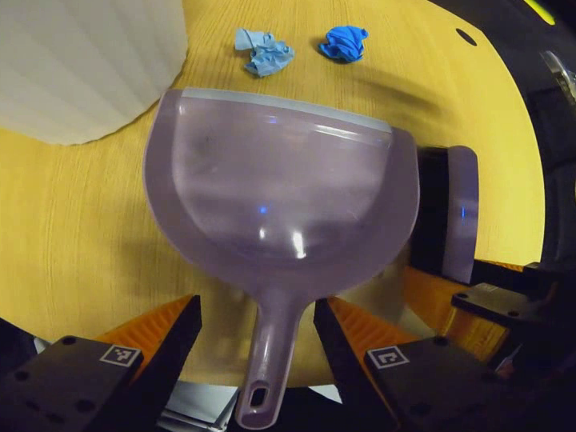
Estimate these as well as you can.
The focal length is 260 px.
1. If I'm looking through this camera, how far away is the spot at pixel (221, 255)? Use a full sentence.
Along the camera's viewing axis, the spot at pixel (221, 255) is 13.9 centimetres out.
2. From the camera, how far is the translucent lilac dustpan near (281, 182)? Use a full sentence.
The picture puts the translucent lilac dustpan near (281, 182) at a depth of 15.1 centimetres.
3. Find the depth of the spot at pixel (200, 158). Use a full sentence.
As far as I can tell, the spot at pixel (200, 158) is 14.1 centimetres from the camera.
